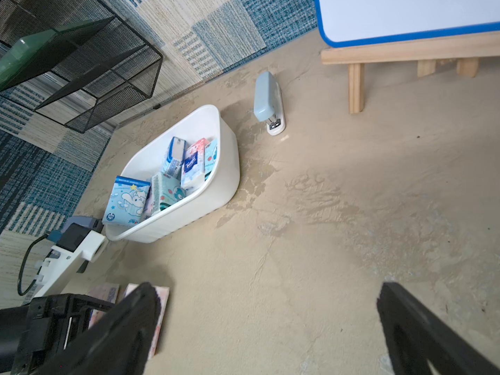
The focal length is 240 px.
Query: whats the distance gripper tips -> the light blue stapler
Answer in mm.
Result: 269 mm.
Query: whats the distance gripper tips -> the white storage box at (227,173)
Answer in mm.
Result: 246 mm.
